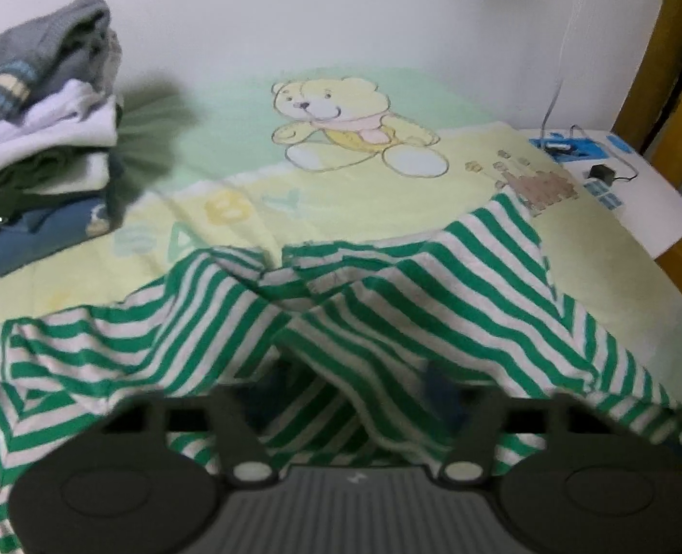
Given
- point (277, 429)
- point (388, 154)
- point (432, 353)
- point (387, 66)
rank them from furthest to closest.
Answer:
point (387, 66)
point (388, 154)
point (432, 353)
point (277, 429)

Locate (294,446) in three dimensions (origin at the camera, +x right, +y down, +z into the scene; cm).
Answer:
(-2.1, 7.3, 14.2)

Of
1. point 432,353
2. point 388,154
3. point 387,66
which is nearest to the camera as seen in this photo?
point 432,353

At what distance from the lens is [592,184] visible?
54.6cm

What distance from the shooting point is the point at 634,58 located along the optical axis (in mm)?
702

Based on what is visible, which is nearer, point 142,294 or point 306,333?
point 306,333

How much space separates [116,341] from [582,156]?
0.920 metres

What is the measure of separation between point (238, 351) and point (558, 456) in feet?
0.455

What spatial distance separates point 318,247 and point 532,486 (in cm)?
18.2

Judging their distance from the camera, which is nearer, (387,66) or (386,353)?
(386,353)

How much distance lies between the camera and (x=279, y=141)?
0.341 meters

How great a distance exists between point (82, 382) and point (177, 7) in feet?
1.416

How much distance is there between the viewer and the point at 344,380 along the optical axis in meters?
0.146

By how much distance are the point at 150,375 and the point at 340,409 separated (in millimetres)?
101

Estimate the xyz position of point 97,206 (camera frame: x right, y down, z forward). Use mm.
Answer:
(-191, -54, 228)

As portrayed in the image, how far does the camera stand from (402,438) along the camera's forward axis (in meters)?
0.143

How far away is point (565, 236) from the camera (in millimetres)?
281

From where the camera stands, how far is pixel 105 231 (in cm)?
24.2

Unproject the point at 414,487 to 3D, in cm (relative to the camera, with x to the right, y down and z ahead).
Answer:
(1.3, 3.8, 5.5)

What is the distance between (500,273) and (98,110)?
291 millimetres

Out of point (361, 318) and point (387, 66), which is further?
point (387, 66)

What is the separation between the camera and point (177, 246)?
9.60 inches

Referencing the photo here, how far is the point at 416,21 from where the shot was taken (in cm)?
46.2
